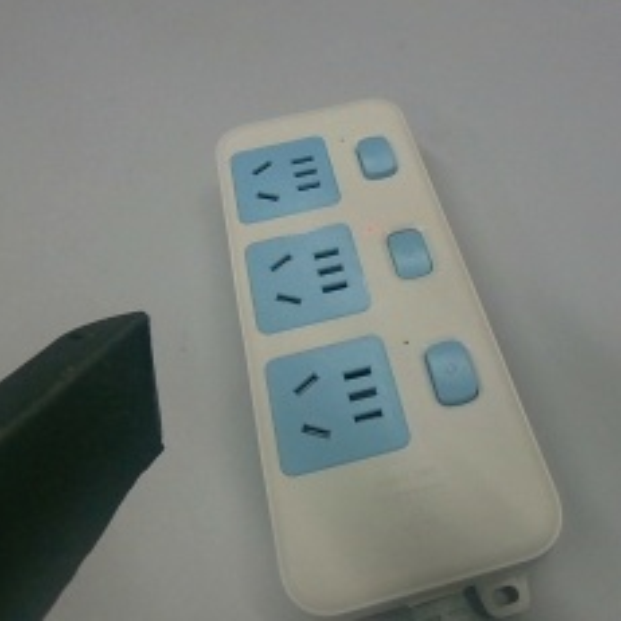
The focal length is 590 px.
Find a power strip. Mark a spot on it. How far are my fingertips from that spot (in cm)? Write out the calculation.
Where the fingertips would meet: at (421, 332), depth ≈ 11.2 cm
Power strip: at (372, 366), depth ≈ 16.2 cm
Forward = object depth - fingertip depth = 16.2 - 11.2 = 5.0 cm
Right of the fingertips ≈ -1.0 cm
Down from the fingertips ≈ 1.3 cm
Distance = √(forward² + right² + down²) = √(5.0² + (-1.0)² + 1.3²) = 5.3 cm
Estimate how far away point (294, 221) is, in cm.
19.1
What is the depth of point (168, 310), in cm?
20.9
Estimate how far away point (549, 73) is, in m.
0.27
